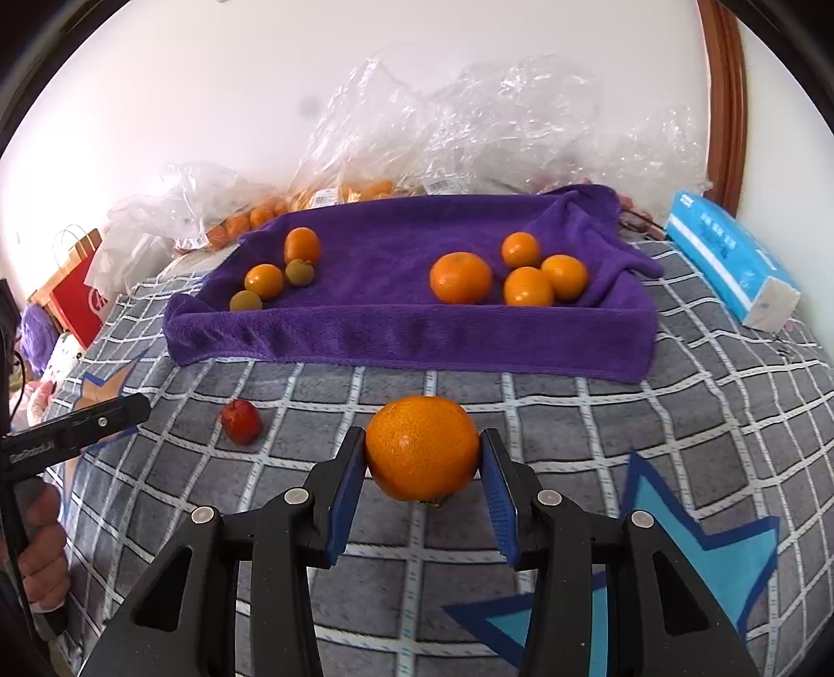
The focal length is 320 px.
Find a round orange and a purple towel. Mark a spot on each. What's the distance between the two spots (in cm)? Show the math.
Round orange: pixel (421, 442), depth ~ 9.8 cm
Purple towel: pixel (369, 309), depth ~ 16.9 cm
Gap in the image plane ~ 5.9 cm
Depth gap = 16.9 - 9.8 = 7.1 cm
Straight-line distance = sqrt(gap in the image plane**2 + depth gap**2) = sqrt(5.9**2 + 7.1**2) = 9.2 cm
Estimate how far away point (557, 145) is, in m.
0.263
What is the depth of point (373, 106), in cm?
32.0
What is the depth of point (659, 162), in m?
0.283
